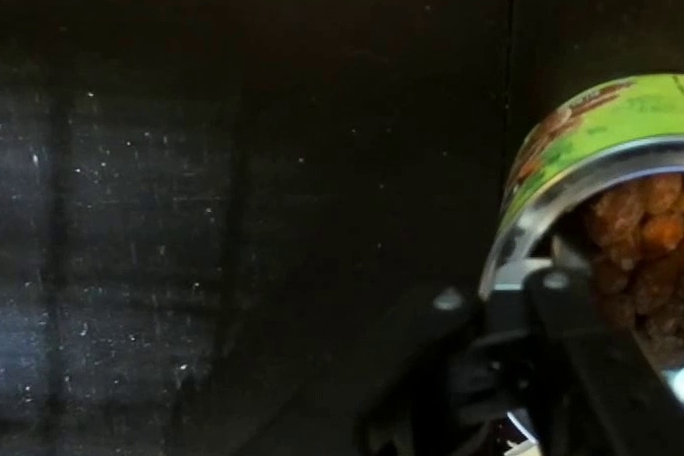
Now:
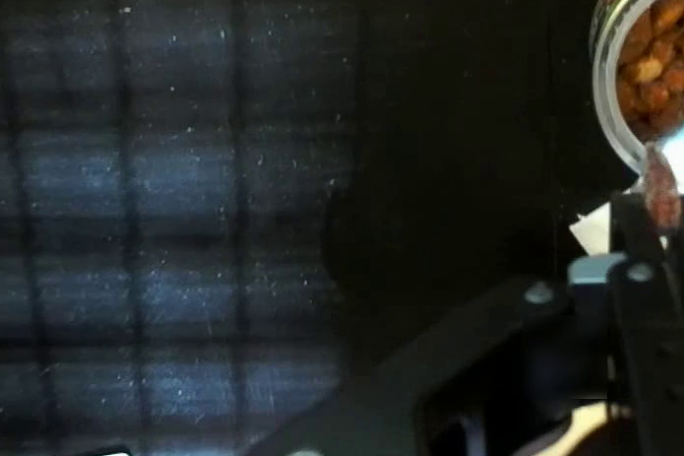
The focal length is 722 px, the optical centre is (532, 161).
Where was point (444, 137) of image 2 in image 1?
[344, 323]
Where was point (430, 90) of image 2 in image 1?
[328, 260]
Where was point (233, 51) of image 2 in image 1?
[51, 184]
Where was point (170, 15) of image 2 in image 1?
out of view
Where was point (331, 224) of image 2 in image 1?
[180, 420]
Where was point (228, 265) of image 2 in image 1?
out of view
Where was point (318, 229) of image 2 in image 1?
[162, 426]
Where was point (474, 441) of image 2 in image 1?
on the gripper
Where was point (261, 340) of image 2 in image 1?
out of view
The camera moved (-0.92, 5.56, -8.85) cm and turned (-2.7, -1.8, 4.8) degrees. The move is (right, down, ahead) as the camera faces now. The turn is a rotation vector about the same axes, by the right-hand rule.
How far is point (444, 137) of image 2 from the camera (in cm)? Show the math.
Match in image 1: (344, 323)
Lens distortion: small
Without the rotation = (344, 323) rotated by (2.7, 1.8, -4.8) degrees = (382, 301)
Parallax in y = 301 - 137 = 164 px
Pixels from centre = 301 - 161 = 140 px
Depth = (focal length * move down - pixels from centre * move ahead) / parallax = (722 * 5.56 - 140 * (-8.85)) / 164 = (4014.32 - (-1239)) / 164 = 5253.32 / 164 = 32.0 cm
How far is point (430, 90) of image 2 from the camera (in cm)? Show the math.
Match in image 1: (328, 260)
Lens distortion: small
Without the rotation = (328, 260) rotated by (2.7, 1.8, -4.8) degrees = (361, 240)
Parallax in y = 240 - 90 = 150 px
Pixels from centre = 240 - 161 = 79 px
Depth = (focal length * move down - pixels from centre * move ahead) / parallax = (722 * 5.56 - 79 * (-8.85)) / 150 = (4014.32 - (-699.15)) / 150 = 4713.47 / 150 = 31.4 cm
